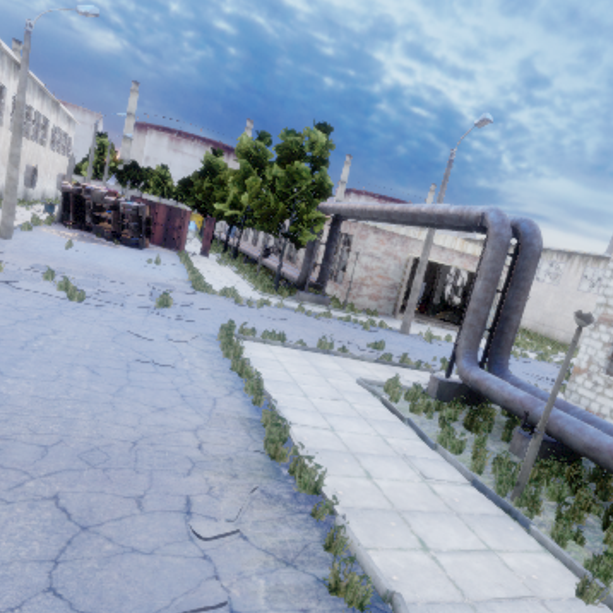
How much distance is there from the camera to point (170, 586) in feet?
16.2

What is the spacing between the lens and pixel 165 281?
1001 inches

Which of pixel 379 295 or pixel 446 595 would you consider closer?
pixel 446 595

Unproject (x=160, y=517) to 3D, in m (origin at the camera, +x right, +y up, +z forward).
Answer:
(-1.60, -2.38, 6.08)

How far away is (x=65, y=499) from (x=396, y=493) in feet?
14.5

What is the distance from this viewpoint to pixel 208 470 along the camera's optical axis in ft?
24.7

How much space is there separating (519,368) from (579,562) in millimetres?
19053

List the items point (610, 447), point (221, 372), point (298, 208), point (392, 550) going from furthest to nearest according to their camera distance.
point (298, 208) → point (221, 372) → point (610, 447) → point (392, 550)

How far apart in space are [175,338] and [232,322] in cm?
227

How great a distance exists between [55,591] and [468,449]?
8.33m

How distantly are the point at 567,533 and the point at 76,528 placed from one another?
21.2 feet

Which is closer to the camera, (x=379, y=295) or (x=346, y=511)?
(x=346, y=511)

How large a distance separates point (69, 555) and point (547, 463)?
8.76 metres

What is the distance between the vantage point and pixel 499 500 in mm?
8217

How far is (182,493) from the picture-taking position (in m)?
6.71

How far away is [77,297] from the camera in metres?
16.5

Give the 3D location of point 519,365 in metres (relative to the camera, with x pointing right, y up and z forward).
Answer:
(10.65, -2.98, 26.02)

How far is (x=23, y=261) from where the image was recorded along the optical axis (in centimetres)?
2175

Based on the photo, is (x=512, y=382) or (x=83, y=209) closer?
(x=512, y=382)

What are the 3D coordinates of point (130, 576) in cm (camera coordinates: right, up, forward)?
(-160, -250, 500)

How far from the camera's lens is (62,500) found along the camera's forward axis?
6.08 metres

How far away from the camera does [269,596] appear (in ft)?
16.5

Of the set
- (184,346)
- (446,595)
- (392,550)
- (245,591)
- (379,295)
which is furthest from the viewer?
(379,295)
